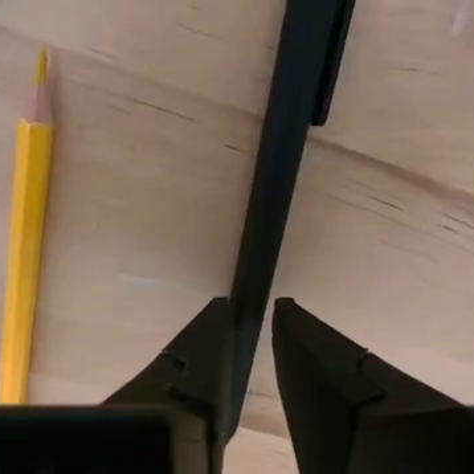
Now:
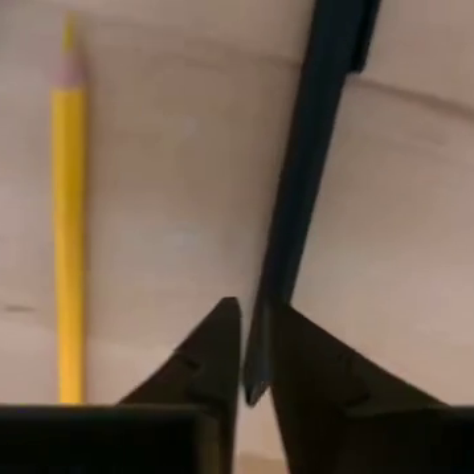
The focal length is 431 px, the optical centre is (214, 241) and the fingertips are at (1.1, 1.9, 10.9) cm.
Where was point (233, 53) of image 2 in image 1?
[199, 104]
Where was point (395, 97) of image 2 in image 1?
[355, 160]
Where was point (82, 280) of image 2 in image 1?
[33, 310]
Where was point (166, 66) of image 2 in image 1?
[135, 111]
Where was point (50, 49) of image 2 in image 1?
[21, 82]
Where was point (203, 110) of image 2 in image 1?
[168, 157]
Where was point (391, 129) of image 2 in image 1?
[350, 190]
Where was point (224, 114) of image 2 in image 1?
[188, 162]
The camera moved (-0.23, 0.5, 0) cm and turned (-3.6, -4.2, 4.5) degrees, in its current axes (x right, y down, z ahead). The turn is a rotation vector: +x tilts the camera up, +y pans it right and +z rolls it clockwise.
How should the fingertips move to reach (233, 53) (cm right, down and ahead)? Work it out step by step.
In image 1: (199, 104)
Lens distortion: small
Without the rotation = (199, 104) rotated by (3.6, 4.2, -4.5) degrees = (219, 74)
Shift in y = 74 - 53 = 21 px
Pixels from centre = 74 - 241 = -167 px
Depth = (focal length * move down - pixels from centre * move ahead) / shift = (431 * 0.5 - (-167) * 0) / 21 = (215.5 - 0) / 21 = 215.5 / 21 = 10.3 cm
Right of the camera = (x - centre x) * depth / focal length = (233 - 214) * 10.3 / 431 = 0.5 cm
Down from the camera = (y - centre y) * depth / focal length = (53 - 241) * 10.3 / 431 = -4.5 cm
From the fingertips = (right, down, depth) - fingertips = (0.5, -4.5, 10.3) - (1.1, 1.9, 10.9) = (-0.6, -6.4, -0.6) cm
Between the fingers? no
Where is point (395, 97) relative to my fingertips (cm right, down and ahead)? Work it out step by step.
In image 1: (355, 160)
Lens distortion: small, but the parallax is too slight for a reliable depth
Depth: about 9.9 cm
Right of the camera = (x - centre x) * depth / focal length = (395 - 214) * 9.9 / 431 = 4.2 cm
Down from the camera = (y - centre y) * depth / focal length = (97 - 241) * 9.9 / 431 = -3.3 cm
From the fingertips = (right, down, depth) - fingertips = (4.2, -3.3, 9.9) - (1.1, 1.9, 10.9) = (3.1, -5.2, -1.0) cm
Between the fingers? no
